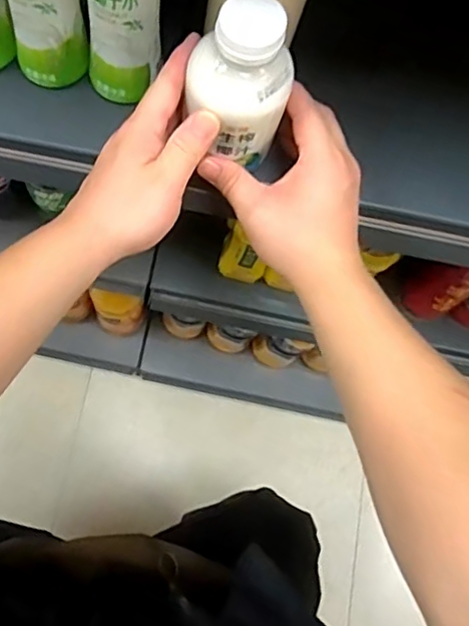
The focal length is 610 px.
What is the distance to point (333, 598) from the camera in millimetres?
1288

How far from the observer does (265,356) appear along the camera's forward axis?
1234mm

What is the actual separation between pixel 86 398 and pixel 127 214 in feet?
3.278

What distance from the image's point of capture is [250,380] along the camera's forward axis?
1.275m

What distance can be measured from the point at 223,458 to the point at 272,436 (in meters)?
0.113

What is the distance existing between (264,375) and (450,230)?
30.83 inches

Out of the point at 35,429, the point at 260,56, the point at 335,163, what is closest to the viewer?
the point at 260,56

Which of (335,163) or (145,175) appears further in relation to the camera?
(335,163)

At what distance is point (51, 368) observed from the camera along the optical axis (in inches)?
50.13

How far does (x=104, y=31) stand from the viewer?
39.5 centimetres

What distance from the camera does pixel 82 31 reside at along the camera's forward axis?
0.423 meters

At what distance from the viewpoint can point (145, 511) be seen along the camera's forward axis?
130.0 centimetres

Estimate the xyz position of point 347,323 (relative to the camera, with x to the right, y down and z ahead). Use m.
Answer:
(0.070, 0.006, 0.401)

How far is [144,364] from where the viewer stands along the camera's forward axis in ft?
4.051

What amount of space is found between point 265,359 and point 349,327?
2.769 feet

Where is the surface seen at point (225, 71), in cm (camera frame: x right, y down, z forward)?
(-0.5, -15.1, 37.0)

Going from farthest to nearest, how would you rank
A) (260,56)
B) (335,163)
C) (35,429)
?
(35,429)
(335,163)
(260,56)

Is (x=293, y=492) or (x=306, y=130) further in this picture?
(x=293, y=492)

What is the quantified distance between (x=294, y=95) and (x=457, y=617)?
30.9cm

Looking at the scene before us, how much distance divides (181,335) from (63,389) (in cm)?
29.4

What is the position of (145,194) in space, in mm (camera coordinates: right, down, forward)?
(-54, -73, 363)

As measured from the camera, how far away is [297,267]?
41.4 centimetres

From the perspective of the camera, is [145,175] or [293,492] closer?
[145,175]
